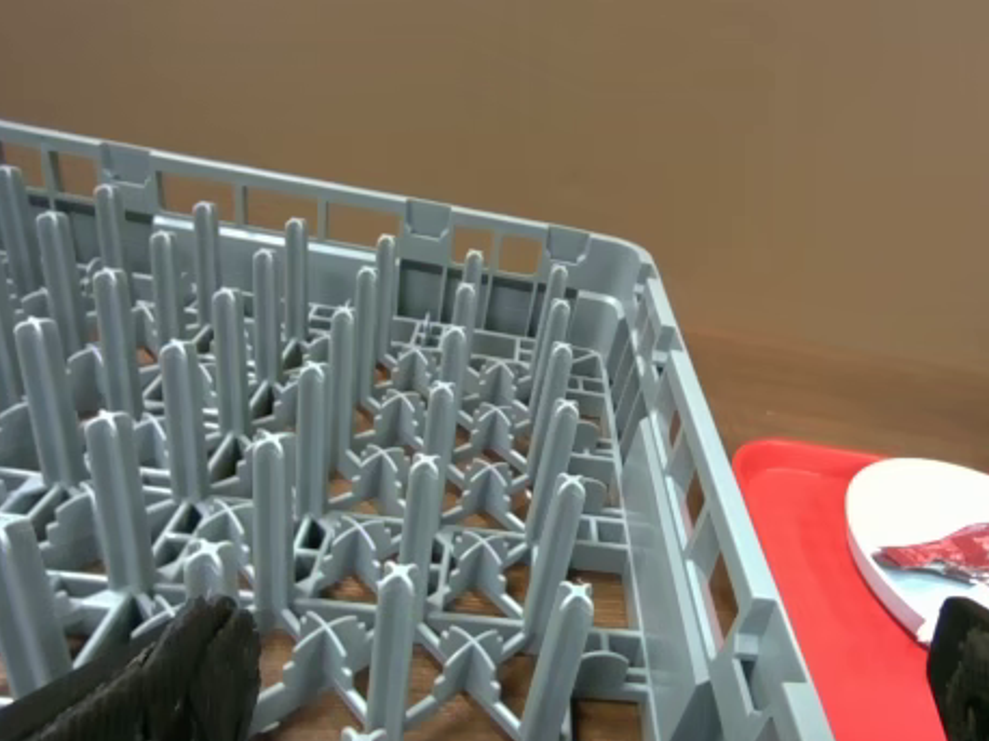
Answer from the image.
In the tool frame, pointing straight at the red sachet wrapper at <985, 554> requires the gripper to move down.
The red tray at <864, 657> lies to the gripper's right.
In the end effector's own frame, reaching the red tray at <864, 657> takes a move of 13 centimeters right, 19 centimeters down and 17 centimeters forward.
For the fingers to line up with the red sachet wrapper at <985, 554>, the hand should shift 22 centimeters right.
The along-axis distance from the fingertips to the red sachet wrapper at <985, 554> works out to 24 centimeters.
